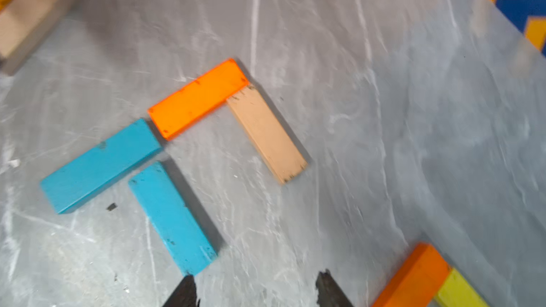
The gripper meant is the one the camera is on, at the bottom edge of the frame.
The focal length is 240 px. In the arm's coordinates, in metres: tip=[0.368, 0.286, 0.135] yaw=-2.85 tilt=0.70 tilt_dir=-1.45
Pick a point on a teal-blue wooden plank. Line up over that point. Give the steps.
Teal-blue wooden plank: at (85, 177)
Going straight down, the gripper lands at: (240, 244)
Gap right in the picture ≈ -0.126 m
Gap up in the picture ≈ 0.050 m
Picture right, in the arm's axes = (cos(yaw), sin(yaw)) = (cos(-2.85), sin(-2.85)) = (-0.958, -0.287)
Picture up, in the arm's axes = (-sin(yaw), cos(yaw)) = (0.287, -0.958)
Move = gap right × picture right + gap up × picture up = -0.126 × (-0.958, -0.287) + 0.050 × (0.287, -0.958) = (0.135, -0.012) m
Target = tip + move = (0.368, 0.286) + (0.135, -0.012) = (0.503, 0.274) m
Length of the move = √(0.135² + (-0.012)²) = 0.136 m
Lined up before moving (within 0.02 m)? 0.136 ≥ 0.02, so no
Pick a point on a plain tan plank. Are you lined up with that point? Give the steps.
Plain tan plank: at (281, 154)
Going straight down, the gripper lands at: (240, 244)
Gap right in the picture ≈ 0.034 m
Gap up in the picture ≈ 0.073 m
Picture right, in the arm's axes = (cos(yaw), sin(yaw)) = (cos(-2.85), sin(-2.85)) = (-0.958, -0.287)
Picture up, in the arm's axes = (-sin(yaw), cos(yaw)) = (0.287, -0.958)
Move = gap right × picture right + gap up × picture up = 0.034 × (-0.958, -0.287) + 0.073 × (0.287, -0.958) = (-0.012, -0.080) m
Target = tip + move = (0.368, 0.286) + (-0.012, -0.080) = (0.356, 0.206) m
Length of the move = √((-0.012)² + (-0.080)²) = 0.081 m
Lined up (within 0.02 m)? 0.081 ≥ 0.02, so no
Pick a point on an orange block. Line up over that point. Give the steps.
Orange block: at (412, 288)
Going straight down, the gripper lands at: (240, 244)
Gap right in the picture ≈ 0.151 m
Gap up in the picture ≈ -0.034 m
Picture right, in the arm's axes = (cos(yaw), sin(yaw)) = (cos(-2.85), sin(-2.85)) = (-0.958, -0.287)
Picture up, in the arm's axes = (-sin(yaw), cos(yaw)) = (0.287, -0.958)
Move = gap right × picture right + gap up × picture up = 0.151 × (-0.958, -0.287) + (-0.034) × (0.287, -0.958) = (-0.154, -0.011) m
Target = tip + move = (0.368, 0.286) + (-0.154, -0.011) = (0.214, 0.275) m
Length of the move = √((-0.154)² + (-0.011)²) = 0.154 m
Lined up before moving (within 0.02 m)? 0.154 ≥ 0.02, so no
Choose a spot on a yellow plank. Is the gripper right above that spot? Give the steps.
Yellow plank: at (457, 297)
Going straight down, the gripper lands at: (240, 244)
Gap right in the picture ≈ 0.194 m
Gap up in the picture ≈ -0.043 m
Picture right, in the arm's axes = (cos(yaw), sin(yaw)) = (cos(-2.85), sin(-2.85)) = (-0.958, -0.287)
Picture up, in the arm's axes = (-sin(yaw), cos(yaw)) = (0.287, -0.958)
Move = gap right × picture right + gap up × picture up = 0.194 × (-0.958, -0.287) + (-0.043) × (0.287, -0.958) = (-0.198, -0.014) m
Target = tip + move = (0.368, 0.286) + (-0.198, -0.014) = (0.170, 0.272) m
Length of the move = √((-0.198)² + (-0.014)²) = 0.198 m
Lined up (within 0.02 m)? 0.198 ≥ 0.02, so no
